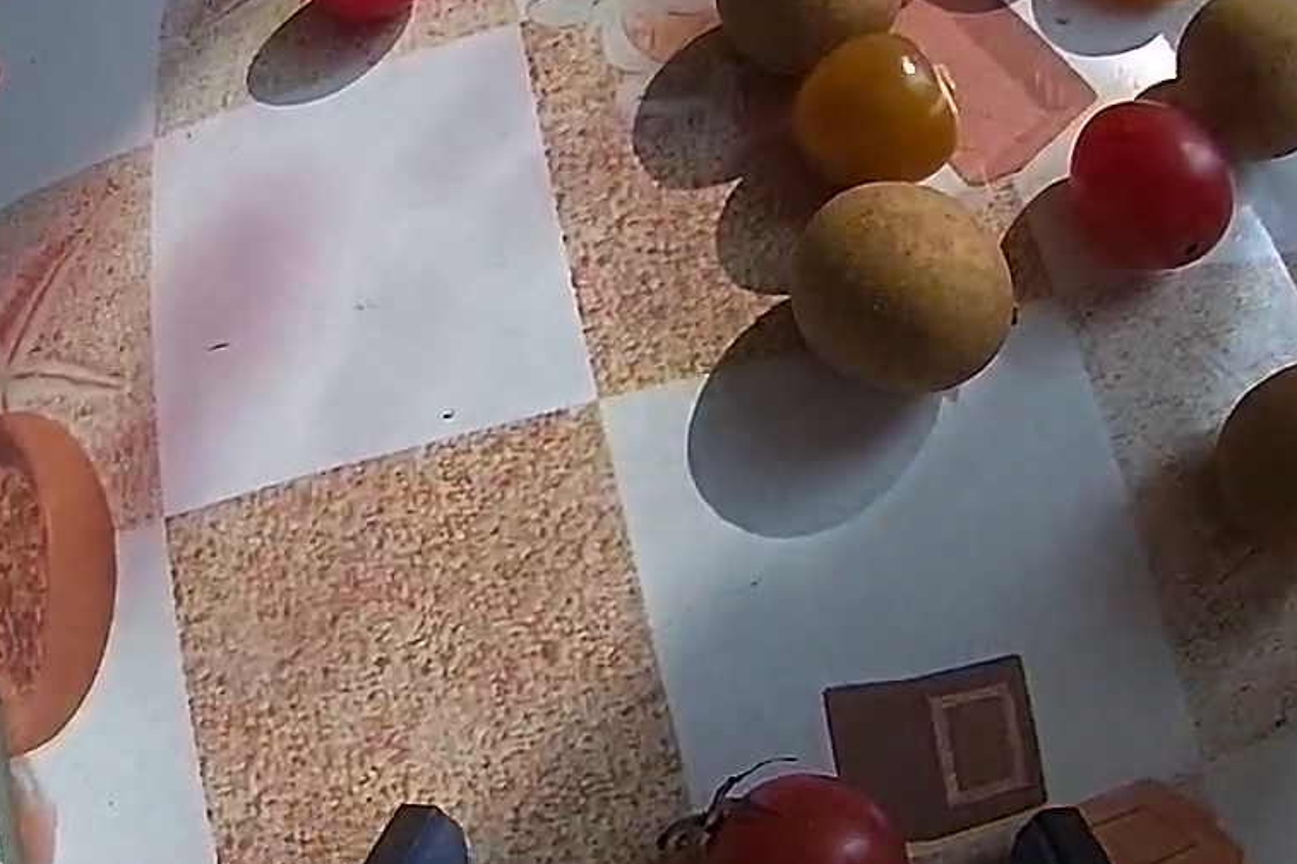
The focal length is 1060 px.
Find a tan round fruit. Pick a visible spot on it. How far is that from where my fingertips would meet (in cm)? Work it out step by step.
Where the fingertips would meet: pixel (729, 825), depth ≈ 13.1 cm
Tan round fruit: pixel (898, 294), depth ≈ 11.5 cm
Forward = object depth - fingertip depth = 11.5 - 13.1 = -1.6 cm
Right of the fingertips ≈ 1.9 cm
Down from the fingertips ≈ -6.3 cm
Straight-line distance = √(forward² + right² + down²) = √((-1.6)² + 1.9² + (-6.3)²) = 6.8 cm
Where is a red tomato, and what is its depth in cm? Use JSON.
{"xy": [1155, 194], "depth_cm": 12.3}
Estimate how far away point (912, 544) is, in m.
0.131
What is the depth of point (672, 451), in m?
0.134
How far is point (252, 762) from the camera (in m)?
0.127
